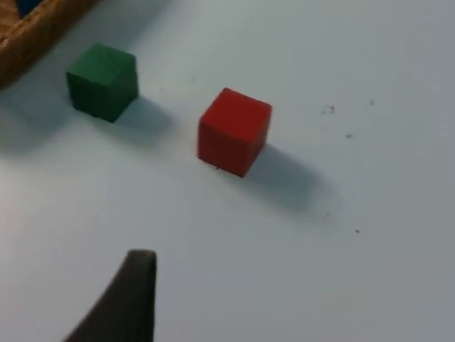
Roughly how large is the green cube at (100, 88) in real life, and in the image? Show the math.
True size: about 6.9 cm
Opposite edges: (92, 115), (114, 48)
Apparent size = sqrt((114 - 92)^2 + (115 - 48)^2) = 71 px
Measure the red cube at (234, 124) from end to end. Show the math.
True size: about 6.9 cm
Opposite edges: (218, 167), (246, 96)
Apparent size = sqrt((246 - 218)^2 + (167 - 96)^2) = 76 px
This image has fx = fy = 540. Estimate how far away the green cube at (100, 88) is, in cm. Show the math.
Depth = focal length * true size / apparent size = 540 * 6.9 / 71 = 52.5 cm
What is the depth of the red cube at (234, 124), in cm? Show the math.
Depth = focal length * true size / apparent size = 540 * 6.9 / 76 = 49.0 cm
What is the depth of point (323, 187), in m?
0.483
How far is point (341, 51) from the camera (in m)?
0.606
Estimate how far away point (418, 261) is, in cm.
43.5
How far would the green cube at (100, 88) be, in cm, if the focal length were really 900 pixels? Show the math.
Depth = focal length * true size / apparent size = 900 * 6.9 / 71 = 87.5 cm
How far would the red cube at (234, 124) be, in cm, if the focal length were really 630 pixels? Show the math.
Depth = focal length * true size / apparent size = 630 * 6.9 / 76 = 57.2 cm
